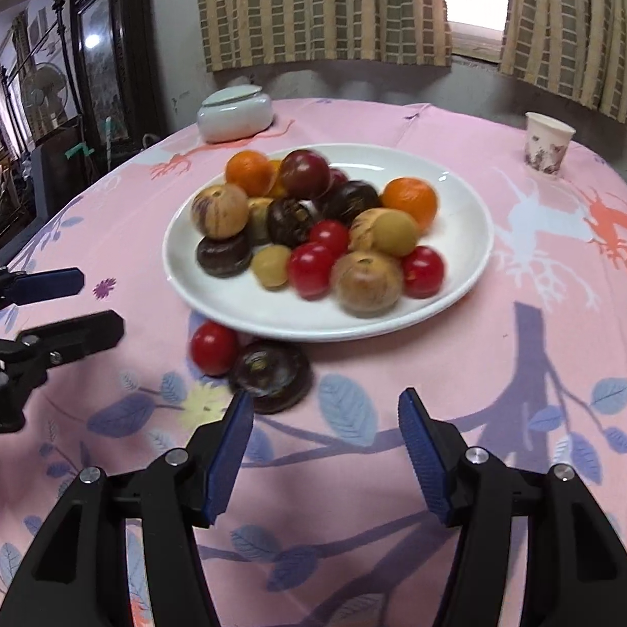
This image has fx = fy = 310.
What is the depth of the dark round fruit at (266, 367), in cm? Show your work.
Actual span ≈ 4.1 cm
Endpoints: (246, 345), (298, 402)
Apparent span = √((298 − 246)² + (402 − 345)²) = 77 px
Depth = focal length × actual span ÷ apparent span = 310 × 4.1 ÷ 77 = 16.5 cm
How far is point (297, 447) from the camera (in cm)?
14.7
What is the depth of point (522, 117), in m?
0.718
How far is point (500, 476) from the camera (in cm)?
6.5
